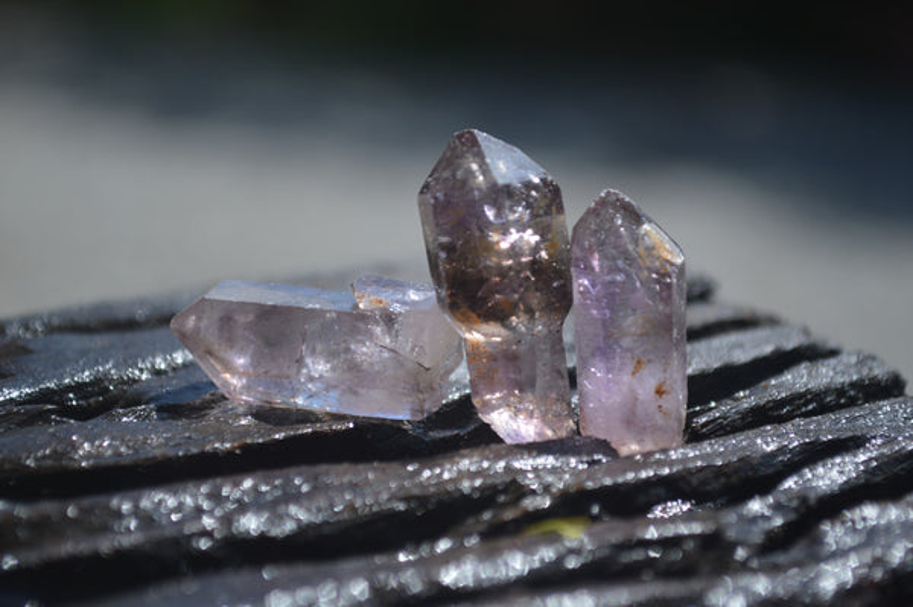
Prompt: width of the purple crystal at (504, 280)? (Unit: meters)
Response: 0.014 m

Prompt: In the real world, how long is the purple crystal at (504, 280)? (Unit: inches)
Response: 1.3 in

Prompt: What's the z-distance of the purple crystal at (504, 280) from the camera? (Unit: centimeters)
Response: 15.1 cm

